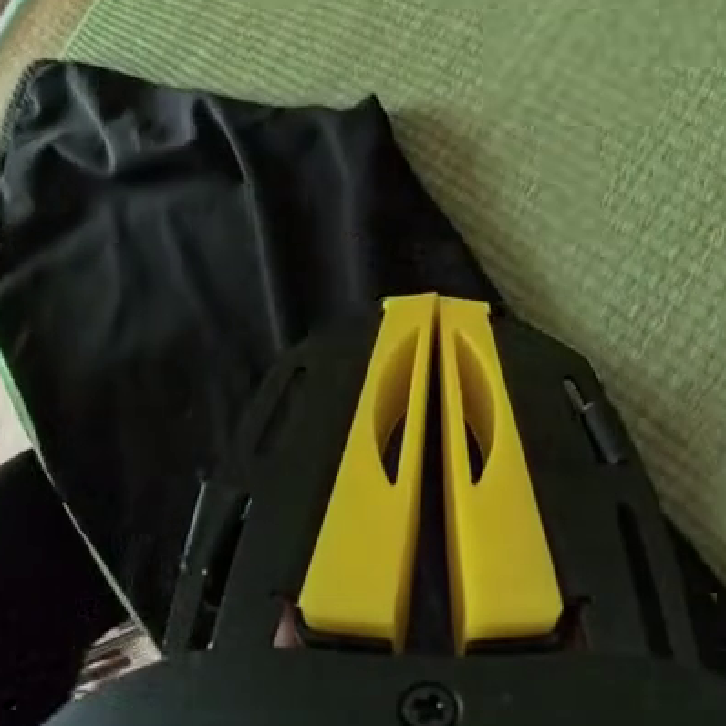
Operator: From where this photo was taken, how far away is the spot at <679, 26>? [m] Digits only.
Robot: 0.209
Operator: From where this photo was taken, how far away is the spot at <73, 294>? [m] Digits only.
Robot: 0.396
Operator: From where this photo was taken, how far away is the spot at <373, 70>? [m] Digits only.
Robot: 0.308
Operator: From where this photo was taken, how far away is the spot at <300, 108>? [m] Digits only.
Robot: 0.323
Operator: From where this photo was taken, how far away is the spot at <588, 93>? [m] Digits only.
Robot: 0.237
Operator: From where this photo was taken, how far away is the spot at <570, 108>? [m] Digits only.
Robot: 0.243
